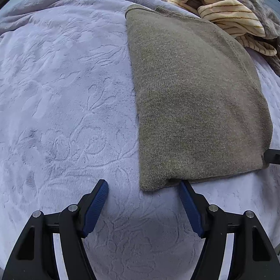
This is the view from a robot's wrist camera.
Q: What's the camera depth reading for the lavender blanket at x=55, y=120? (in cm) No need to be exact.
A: 12
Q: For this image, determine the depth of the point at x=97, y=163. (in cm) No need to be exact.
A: 12
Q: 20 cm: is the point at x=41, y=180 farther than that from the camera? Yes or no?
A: No.
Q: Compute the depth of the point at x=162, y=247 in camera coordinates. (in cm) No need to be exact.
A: 10
